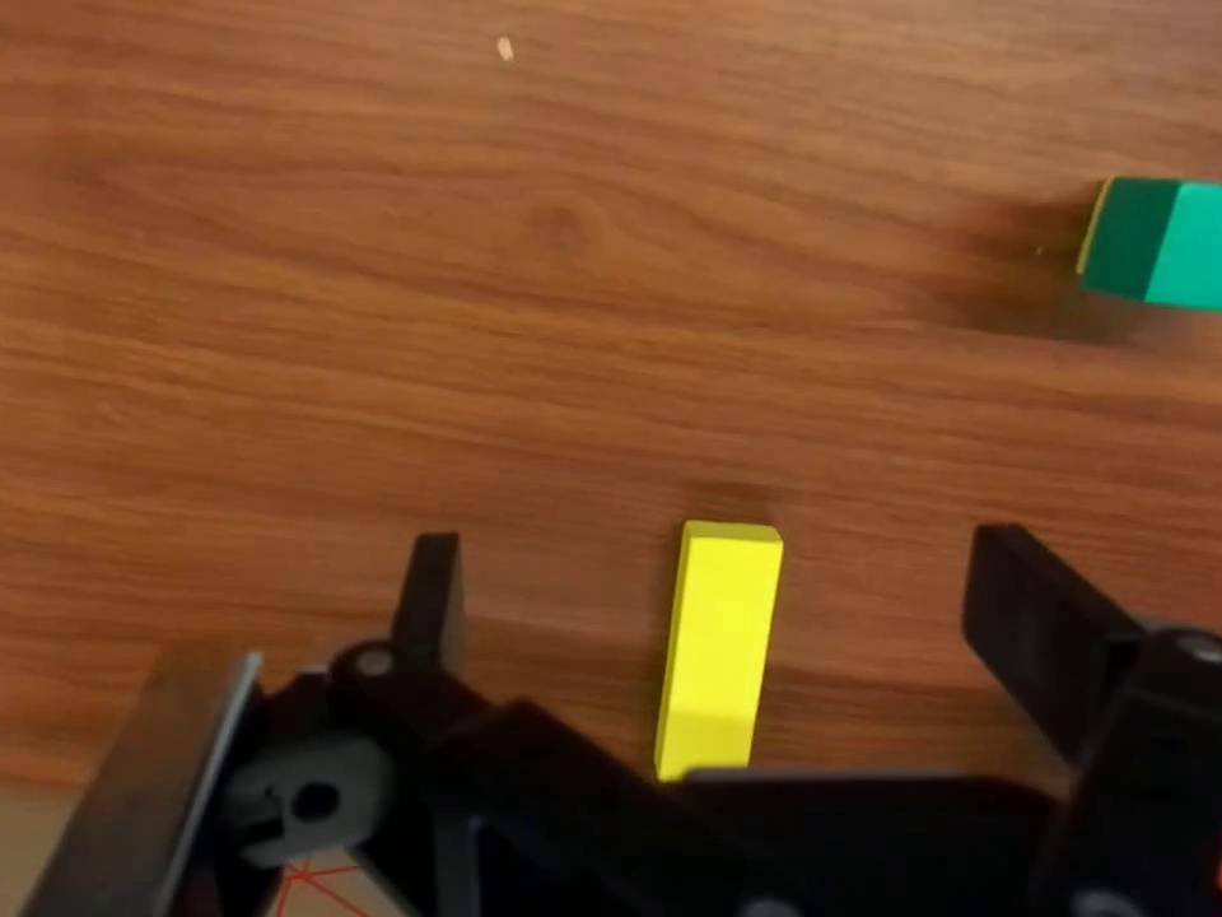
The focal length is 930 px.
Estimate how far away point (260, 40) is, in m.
0.262
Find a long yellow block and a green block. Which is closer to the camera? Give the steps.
Long yellow block: at (732, 552), depth ~ 28.7 cm
Green block: at (1197, 246), depth ~ 22.0 cm
Compare the depths: 22.0 < 28.7
Closer to the camera: green block
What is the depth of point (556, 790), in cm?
8.5
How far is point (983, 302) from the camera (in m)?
0.281
